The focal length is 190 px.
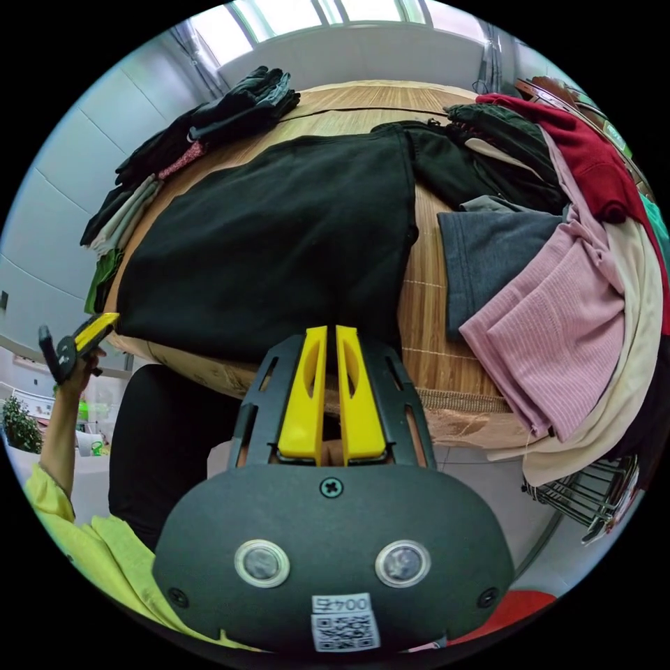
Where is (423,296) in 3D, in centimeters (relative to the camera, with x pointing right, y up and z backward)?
(9.3, 4.4, -19.1)

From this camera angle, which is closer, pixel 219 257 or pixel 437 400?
pixel 437 400

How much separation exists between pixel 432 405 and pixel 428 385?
0.065 feet

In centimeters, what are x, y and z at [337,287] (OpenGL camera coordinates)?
(0.1, 4.8, -18.2)

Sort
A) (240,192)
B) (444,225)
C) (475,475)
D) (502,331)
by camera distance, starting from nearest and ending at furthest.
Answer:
(502,331), (444,225), (240,192), (475,475)

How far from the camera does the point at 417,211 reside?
221 mm

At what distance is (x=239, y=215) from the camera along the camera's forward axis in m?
0.236

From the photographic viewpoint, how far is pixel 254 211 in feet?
0.756

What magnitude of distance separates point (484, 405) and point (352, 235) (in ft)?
0.708

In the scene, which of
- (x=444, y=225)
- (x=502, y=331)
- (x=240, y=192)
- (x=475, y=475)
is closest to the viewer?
(x=502, y=331)

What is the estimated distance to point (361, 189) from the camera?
0.194 meters

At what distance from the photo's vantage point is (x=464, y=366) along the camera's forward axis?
6.53 inches

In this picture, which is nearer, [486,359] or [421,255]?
[486,359]

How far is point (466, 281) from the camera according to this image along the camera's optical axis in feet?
0.559

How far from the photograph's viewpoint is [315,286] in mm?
189

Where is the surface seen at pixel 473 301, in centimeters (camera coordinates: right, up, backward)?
(13.6, 3.6, -16.3)

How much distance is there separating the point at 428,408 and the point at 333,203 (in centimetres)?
24.7

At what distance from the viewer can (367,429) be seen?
67 mm

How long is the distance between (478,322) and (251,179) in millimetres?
423

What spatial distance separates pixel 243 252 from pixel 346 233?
0.444 feet

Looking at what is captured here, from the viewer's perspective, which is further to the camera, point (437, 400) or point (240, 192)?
point (240, 192)

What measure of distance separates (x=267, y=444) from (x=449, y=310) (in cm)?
18.8

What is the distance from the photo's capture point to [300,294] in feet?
0.633
